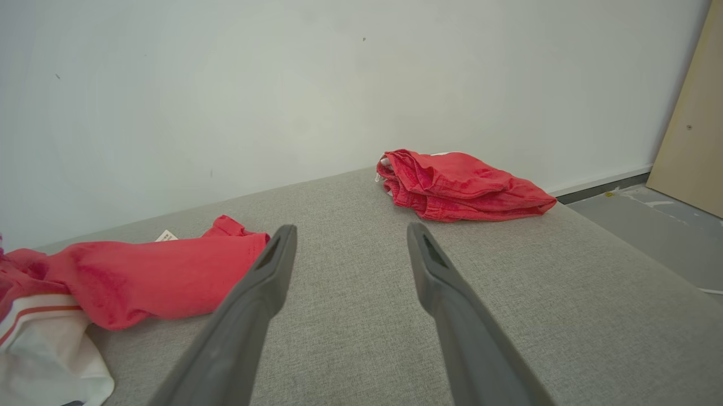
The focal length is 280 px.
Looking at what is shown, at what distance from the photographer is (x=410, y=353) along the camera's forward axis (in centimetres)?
19.0

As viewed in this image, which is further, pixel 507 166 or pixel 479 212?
pixel 507 166

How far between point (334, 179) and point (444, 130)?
0.347 m

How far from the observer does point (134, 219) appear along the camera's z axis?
0.611 metres

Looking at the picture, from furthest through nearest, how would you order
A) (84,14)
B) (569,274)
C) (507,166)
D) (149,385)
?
(507,166), (84,14), (569,274), (149,385)

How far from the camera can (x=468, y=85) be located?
2.081 ft

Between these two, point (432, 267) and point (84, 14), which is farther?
point (84, 14)

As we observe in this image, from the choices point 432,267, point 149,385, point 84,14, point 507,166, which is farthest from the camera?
point 507,166

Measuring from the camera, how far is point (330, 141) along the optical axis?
2.052 ft

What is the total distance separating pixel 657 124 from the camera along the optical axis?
809 millimetres

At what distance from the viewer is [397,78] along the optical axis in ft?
1.953

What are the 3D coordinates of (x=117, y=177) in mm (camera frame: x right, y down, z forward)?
(-508, -50, 567)

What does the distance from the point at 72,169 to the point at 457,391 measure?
78.1 centimetres

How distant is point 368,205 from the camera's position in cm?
35.8

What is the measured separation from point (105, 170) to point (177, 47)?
0.296 m

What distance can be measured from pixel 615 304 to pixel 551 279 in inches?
1.79

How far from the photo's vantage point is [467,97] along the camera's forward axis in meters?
0.647

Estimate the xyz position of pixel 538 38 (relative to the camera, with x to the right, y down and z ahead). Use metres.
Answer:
(0.404, -0.373, 0.618)

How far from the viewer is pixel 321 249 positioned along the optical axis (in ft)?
0.951

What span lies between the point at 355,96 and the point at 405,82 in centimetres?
11.6

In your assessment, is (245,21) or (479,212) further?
(245,21)

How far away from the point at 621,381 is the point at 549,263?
0.103 metres

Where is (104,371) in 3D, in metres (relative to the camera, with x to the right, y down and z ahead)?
(-0.192, 0.128, 0.198)
